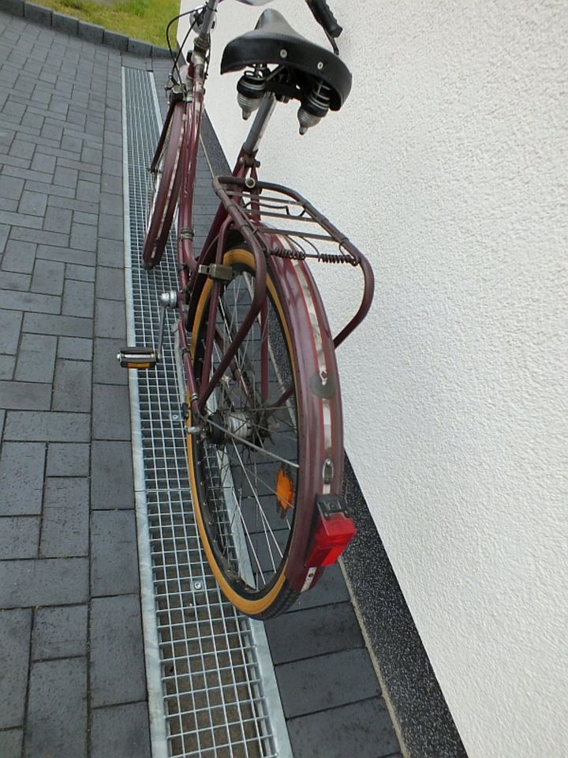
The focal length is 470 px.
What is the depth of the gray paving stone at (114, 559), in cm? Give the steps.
Edge pixels: (113, 511), (114, 595)
True size ≈ 31.4 cm
Apparent size = √((114 - 113)² + (595 - 511)²) = 84 px
Distance from the camera = focal length · true size / apparent size = 470 · 31.4 / 84 = 175.7 cm
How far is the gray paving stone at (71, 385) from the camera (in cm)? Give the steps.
Edge pixels: (71, 360), (71, 412)
True size ≈ 24.7 cm
Apparent size = 412 - 360 = 52 px
Distance from the camera = focal length · true size / apparent size = 470 · 24.7 / 52 = 223.2 cm
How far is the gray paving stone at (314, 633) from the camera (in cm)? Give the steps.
Edge pixels: (268, 641), (358, 623)
True size ≈ 34.5 cm
Apparent size = √((358 - 268)² + (641 - 623)²) = 92 px
Distance from the camera = focal length · true size / apparent size = 470 · 34.5 / 92 = 176.2 cm
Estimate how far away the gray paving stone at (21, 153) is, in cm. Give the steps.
Edge pixels: (6, 150), (34, 150)
True size ≈ 22.0 cm
Apparent size = 34 - 6 = 28 px
Distance from the camera = focal length · true size / apparent size = 470 · 22.0 / 28 = 369.3 cm
